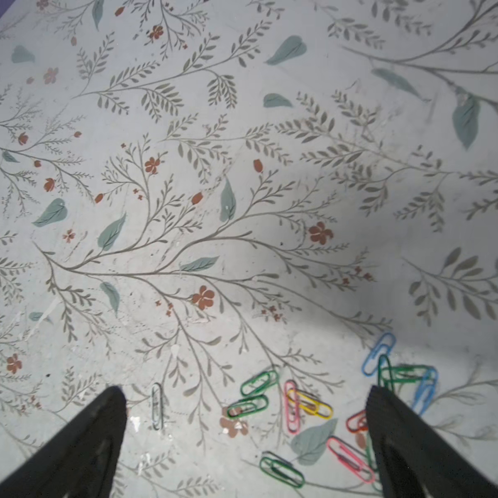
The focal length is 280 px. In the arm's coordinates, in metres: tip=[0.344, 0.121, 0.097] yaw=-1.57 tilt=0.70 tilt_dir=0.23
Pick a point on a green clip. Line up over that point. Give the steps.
Green clip: pixel (274, 467)
Where the gripper would land: (276, 360)
Error right in the image ~ -0.002 m
Error up in the image ~ -0.058 m
Image right, in the arm's axes = (cos(yaw), sin(yaw)) = (cos(-1.57), sin(-1.57)) = (0.001, -1.000)
Image up, in the arm's axes = (-sin(yaw), cos(yaw)) = (1.000, 0.001)
Move = error right * image right + error up * image up = -0.002 * (0.001, -1.000) + (-0.058) * (1.000, 0.001) = (-0.058, 0.002) m
Goal = tip + move = (0.344, 0.121) + (-0.058, 0.002) = (0.286, 0.123) m
Distance to move = sqrt((-0.058)**2 + 0.002**2) = 0.058 m
Lined up before the move (within 0.02 m)? 0.058 >= 0.02, so no
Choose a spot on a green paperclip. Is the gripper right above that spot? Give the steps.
Green paperclip: pixel (266, 379)
Where the gripper would land: (276, 360)
Error right in the image ~ -0.007 m
Error up in the image ~ -0.011 m
Image right, in the arm's axes = (cos(yaw), sin(yaw)) = (cos(-1.57), sin(-1.57)) = (0.001, -1.000)
Image up, in the arm's axes = (-sin(yaw), cos(yaw)) = (1.000, 0.001)
Move = error right * image right + error up * image up = -0.007 * (0.001, -1.000) + (-0.011) * (1.000, 0.001) = (-0.011, 0.007) m
Goal = tip + move = (0.344, 0.121) + (-0.011, 0.007) = (0.333, 0.128) m
Distance to move = sqrt((-0.011)**2 + 0.007**2) = 0.013 m
Lined up (within 0.02 m)? 0.013 < 0.02, so yes
